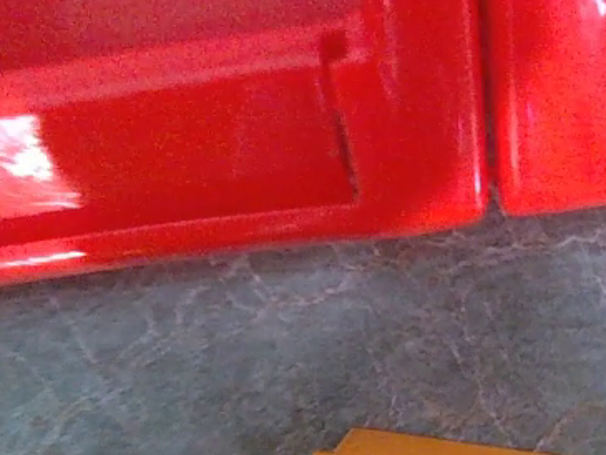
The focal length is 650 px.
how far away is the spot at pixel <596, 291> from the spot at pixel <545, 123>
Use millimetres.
Approx. 47 mm
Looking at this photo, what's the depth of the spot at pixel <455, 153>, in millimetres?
Approx. 69 mm
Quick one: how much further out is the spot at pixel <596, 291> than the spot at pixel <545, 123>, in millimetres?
Approx. 35 mm
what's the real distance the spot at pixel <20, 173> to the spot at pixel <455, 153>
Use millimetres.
Approx. 51 mm
